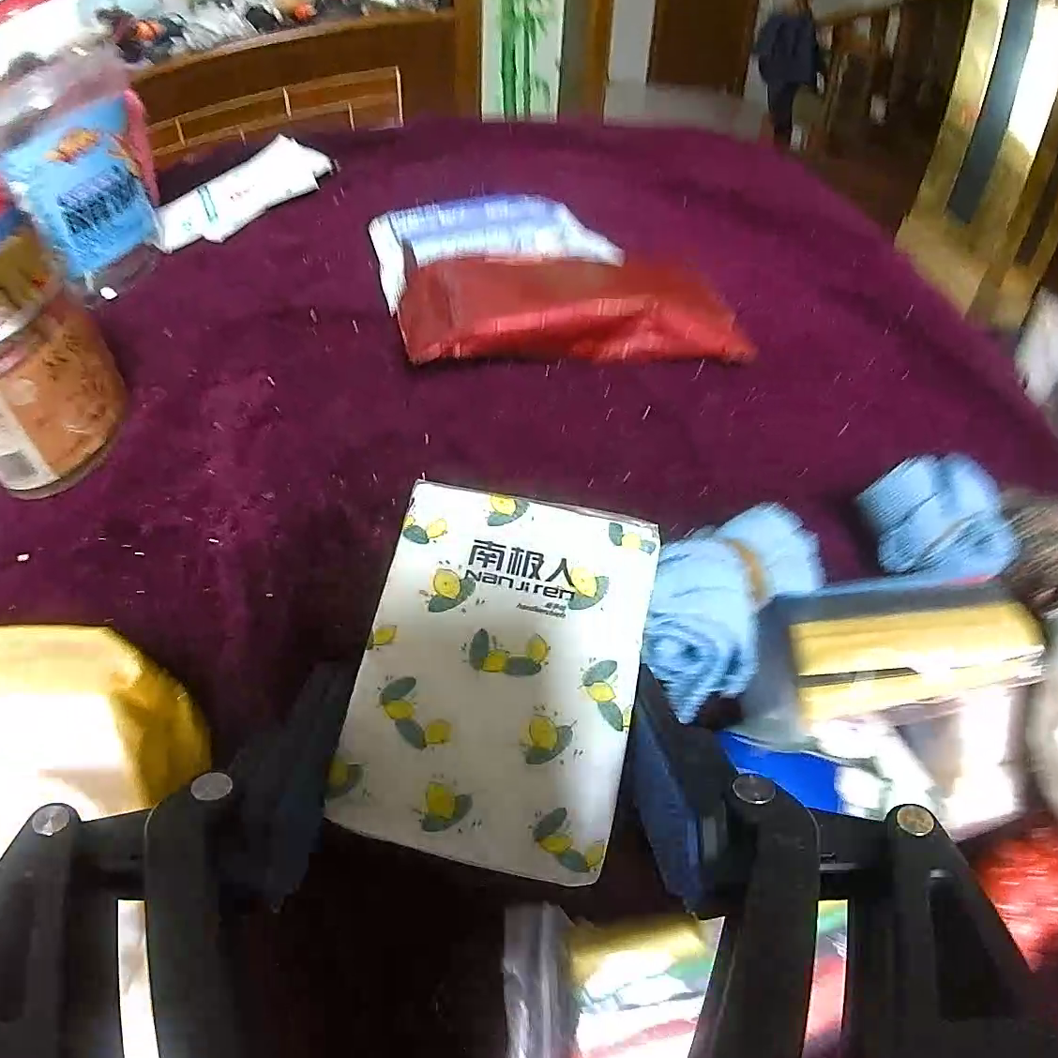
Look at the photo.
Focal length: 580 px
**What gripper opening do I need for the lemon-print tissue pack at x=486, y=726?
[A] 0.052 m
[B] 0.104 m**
[A] 0.052 m

